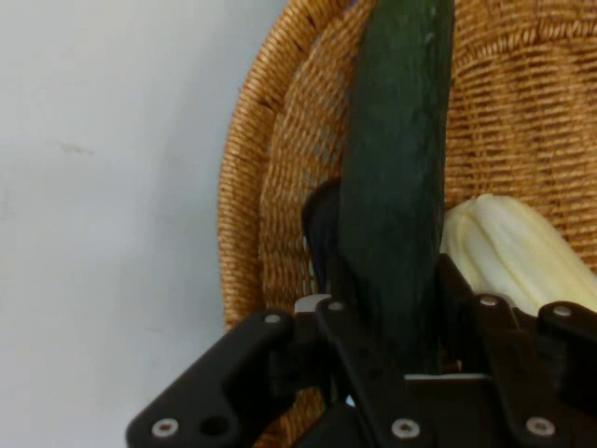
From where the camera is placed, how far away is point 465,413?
10.7cm

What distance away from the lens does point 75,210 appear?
0.971 feet

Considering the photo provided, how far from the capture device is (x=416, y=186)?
173 millimetres

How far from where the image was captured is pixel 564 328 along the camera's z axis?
142 mm

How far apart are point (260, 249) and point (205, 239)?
0.211ft

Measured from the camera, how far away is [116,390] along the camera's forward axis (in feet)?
0.95

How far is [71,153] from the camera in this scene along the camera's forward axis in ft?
0.98

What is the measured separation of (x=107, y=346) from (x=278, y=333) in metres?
0.18

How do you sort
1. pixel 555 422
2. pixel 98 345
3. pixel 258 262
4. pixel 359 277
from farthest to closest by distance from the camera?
pixel 98 345
pixel 258 262
pixel 359 277
pixel 555 422

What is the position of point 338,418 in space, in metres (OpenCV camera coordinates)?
(0.007, 0.037, 0.106)

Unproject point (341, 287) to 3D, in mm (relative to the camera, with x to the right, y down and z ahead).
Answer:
(13, 19, 166)

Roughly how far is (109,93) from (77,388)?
15.4cm

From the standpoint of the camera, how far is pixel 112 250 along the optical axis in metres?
0.29

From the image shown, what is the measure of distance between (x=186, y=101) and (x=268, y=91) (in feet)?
0.24

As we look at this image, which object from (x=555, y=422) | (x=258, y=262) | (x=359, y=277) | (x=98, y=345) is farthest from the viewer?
(x=98, y=345)

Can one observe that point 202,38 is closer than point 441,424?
No

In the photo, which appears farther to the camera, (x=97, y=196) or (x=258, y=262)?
(x=97, y=196)

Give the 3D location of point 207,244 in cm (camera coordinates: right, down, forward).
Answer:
(-4.8, 1.1, 29.8)

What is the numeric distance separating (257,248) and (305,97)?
0.08 metres

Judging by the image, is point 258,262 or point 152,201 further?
point 152,201

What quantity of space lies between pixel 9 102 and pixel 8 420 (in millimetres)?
164

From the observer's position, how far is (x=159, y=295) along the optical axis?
0.967 ft

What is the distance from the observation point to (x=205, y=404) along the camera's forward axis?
0.358 feet
